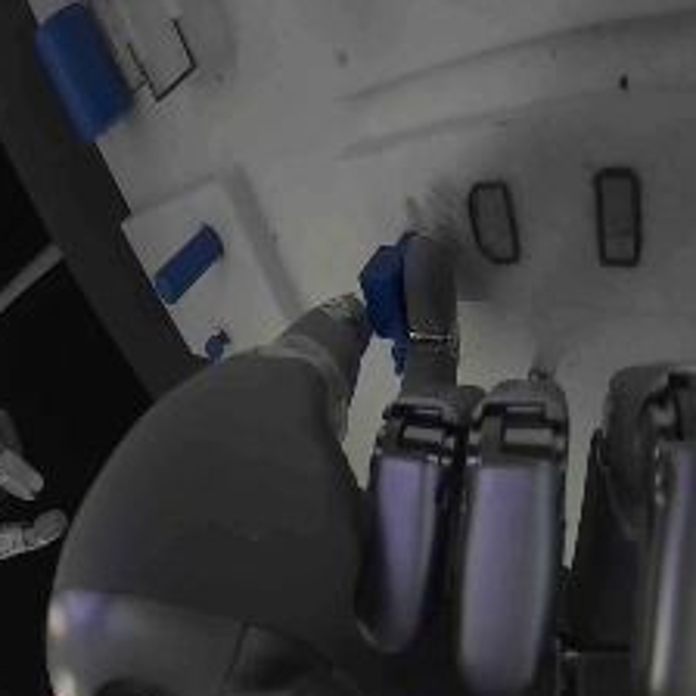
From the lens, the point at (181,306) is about 12.0 inches away.
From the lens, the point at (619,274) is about 4.3 inches away.
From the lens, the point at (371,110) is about 5.4 inches away.
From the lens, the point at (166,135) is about 8.5 inches away.
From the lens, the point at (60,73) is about 7.1 inches away.
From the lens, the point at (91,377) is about 60.5 inches away.
